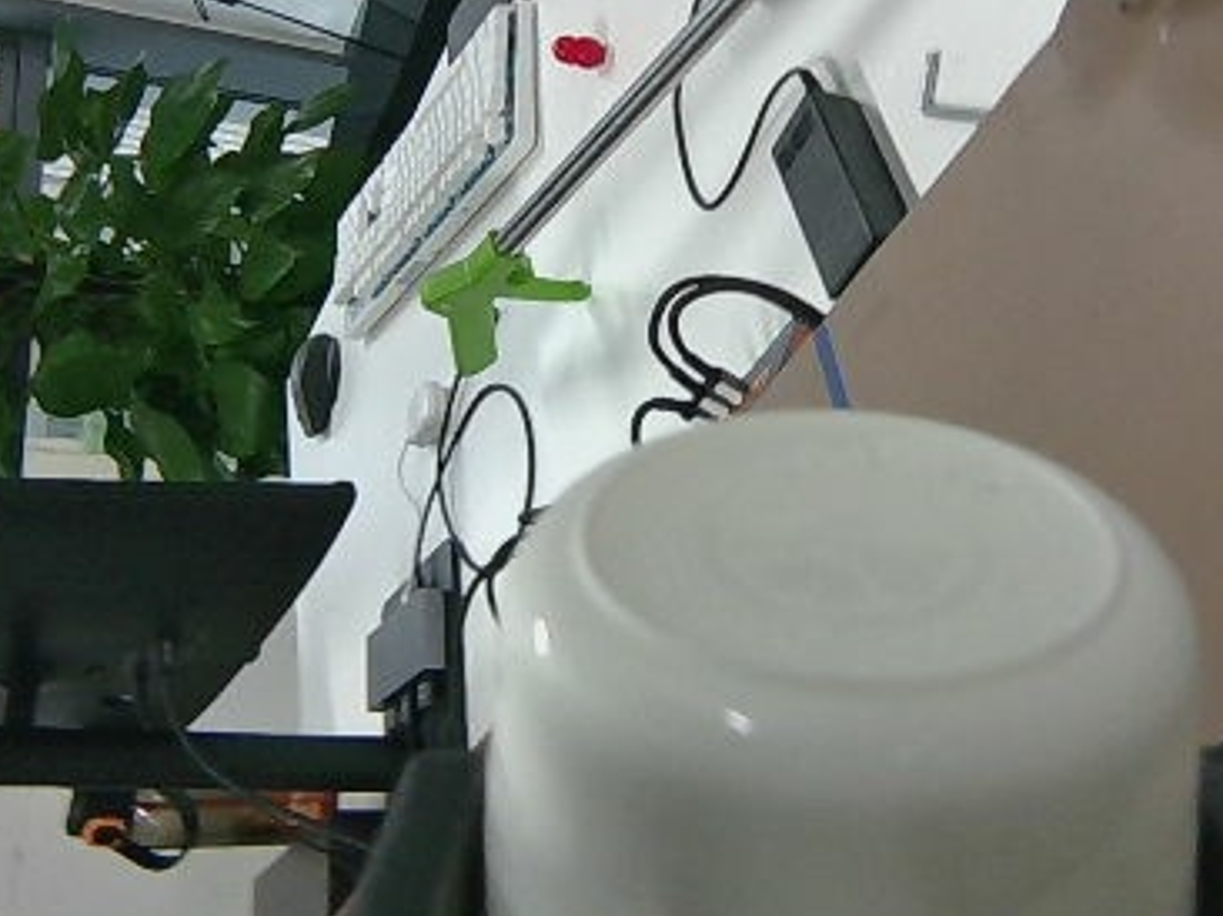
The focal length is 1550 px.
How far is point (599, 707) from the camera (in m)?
0.112
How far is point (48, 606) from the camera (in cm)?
100.7
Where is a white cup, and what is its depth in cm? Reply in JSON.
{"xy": [843, 717], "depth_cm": 10.6}
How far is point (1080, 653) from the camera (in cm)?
11.4
